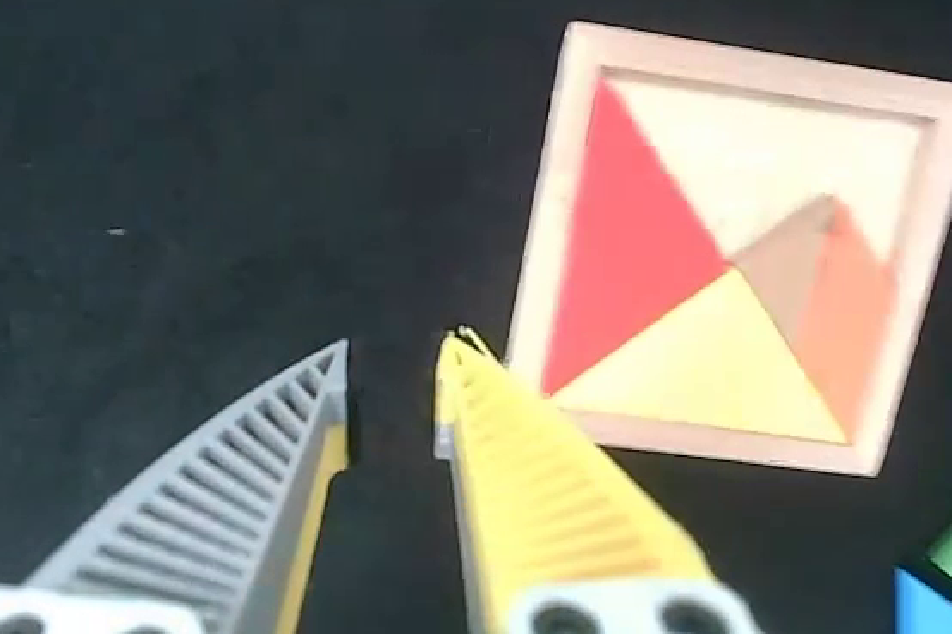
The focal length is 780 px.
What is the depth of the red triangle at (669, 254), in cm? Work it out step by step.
Real size ≈ 4.7 cm
Edges: (569, 236), (723, 265)
Size in pixels = √((723 − 569)² + (265 − 236)²) = 157 px
Distance = focal length × real size / size in pixels = 780 × 4.7 / 157 = 23.4 cm
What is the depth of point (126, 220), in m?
0.218
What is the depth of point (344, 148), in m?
0.217
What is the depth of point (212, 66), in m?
0.211
